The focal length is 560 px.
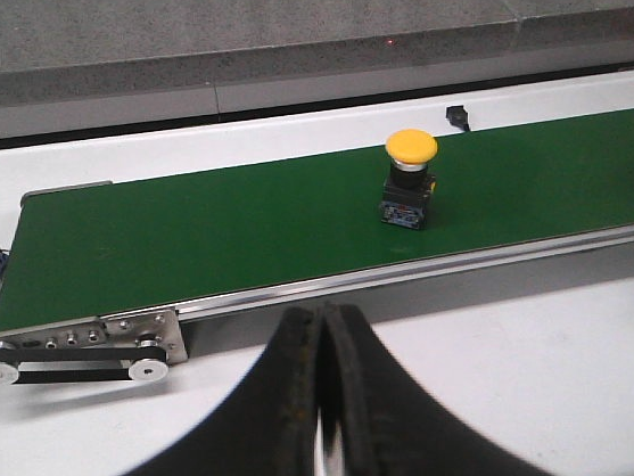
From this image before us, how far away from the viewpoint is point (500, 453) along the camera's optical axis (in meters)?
0.07

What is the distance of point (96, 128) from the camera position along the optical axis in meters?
0.67

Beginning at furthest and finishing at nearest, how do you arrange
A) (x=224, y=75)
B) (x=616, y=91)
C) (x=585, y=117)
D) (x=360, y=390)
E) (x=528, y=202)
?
1. (x=616, y=91)
2. (x=224, y=75)
3. (x=585, y=117)
4. (x=528, y=202)
5. (x=360, y=390)

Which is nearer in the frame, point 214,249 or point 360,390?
point 360,390

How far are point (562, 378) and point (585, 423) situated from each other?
3.6 centimetres

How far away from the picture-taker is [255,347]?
18.19 inches

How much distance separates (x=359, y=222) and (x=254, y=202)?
0.306 ft

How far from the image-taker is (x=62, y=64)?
601 millimetres

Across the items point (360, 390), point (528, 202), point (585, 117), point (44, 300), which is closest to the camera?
point (360, 390)

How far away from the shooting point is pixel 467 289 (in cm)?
49.7

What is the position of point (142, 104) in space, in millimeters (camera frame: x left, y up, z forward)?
(205, 158, 654)

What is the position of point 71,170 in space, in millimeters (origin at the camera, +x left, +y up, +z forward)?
(275, 76, 626)

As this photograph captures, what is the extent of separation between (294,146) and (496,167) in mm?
244

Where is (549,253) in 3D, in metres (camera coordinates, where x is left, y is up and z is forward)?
(-0.185, -0.012, 0.448)

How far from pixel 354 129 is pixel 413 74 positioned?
0.11 meters

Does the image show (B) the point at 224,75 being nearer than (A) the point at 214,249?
No

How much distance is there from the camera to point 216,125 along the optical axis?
0.68 m

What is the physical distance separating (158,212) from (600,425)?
37.7 centimetres

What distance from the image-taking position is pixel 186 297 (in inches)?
16.15

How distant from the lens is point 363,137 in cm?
66.0

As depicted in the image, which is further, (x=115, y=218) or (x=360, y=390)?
(x=115, y=218)

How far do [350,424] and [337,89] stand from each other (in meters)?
0.65

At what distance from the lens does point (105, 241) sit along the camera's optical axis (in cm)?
45.1
